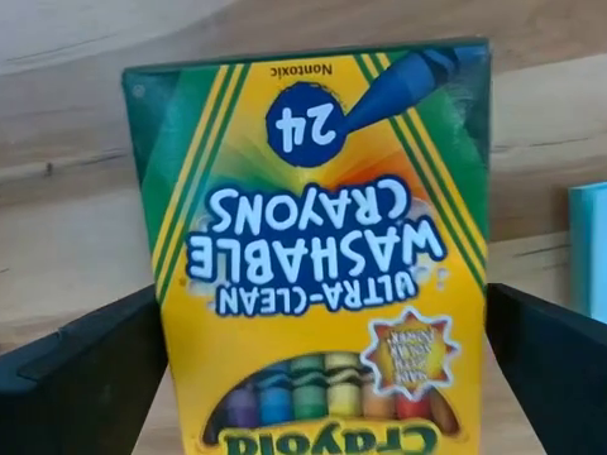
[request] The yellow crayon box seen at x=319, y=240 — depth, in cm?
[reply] About 8.7 centimeters
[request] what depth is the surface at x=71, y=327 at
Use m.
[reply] About 0.075 meters
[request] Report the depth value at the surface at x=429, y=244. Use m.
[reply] About 0.087 meters
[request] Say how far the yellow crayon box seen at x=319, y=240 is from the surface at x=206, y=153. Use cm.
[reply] About 2.9 centimeters
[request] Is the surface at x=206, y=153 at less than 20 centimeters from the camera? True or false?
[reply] True
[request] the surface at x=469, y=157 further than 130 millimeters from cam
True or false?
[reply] False
